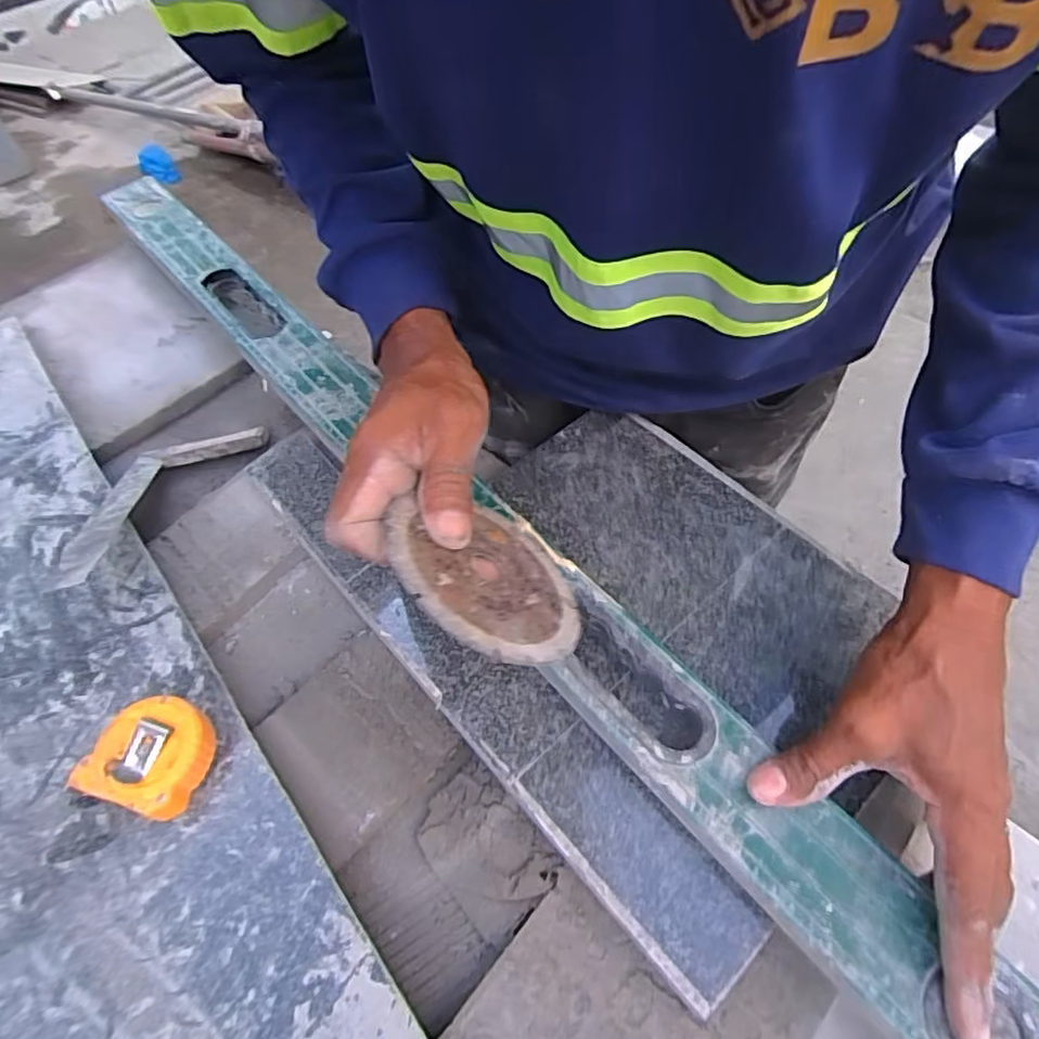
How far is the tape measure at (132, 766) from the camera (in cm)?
34.6
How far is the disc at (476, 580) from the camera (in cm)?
29.5
